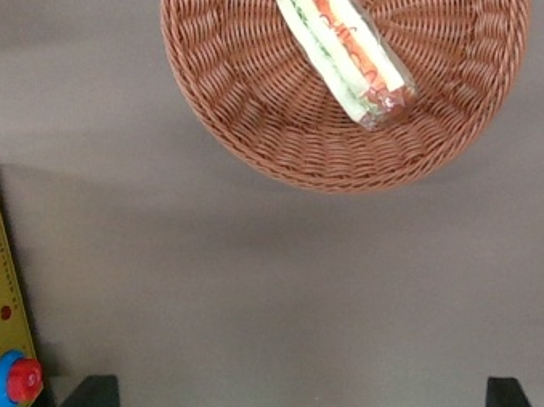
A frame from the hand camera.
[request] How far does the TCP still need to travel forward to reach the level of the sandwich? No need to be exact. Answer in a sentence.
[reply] To be level with the sandwich, the gripper must still advance 0.32 m.
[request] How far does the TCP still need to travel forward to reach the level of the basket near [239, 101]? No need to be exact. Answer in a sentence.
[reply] To be level with the basket, the gripper must still advance 0.40 m.
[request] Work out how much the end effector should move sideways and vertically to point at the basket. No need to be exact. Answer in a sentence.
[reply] Along its own axes, the gripper should go toward the basket by 0.09 m to the left and 0.06 m up.
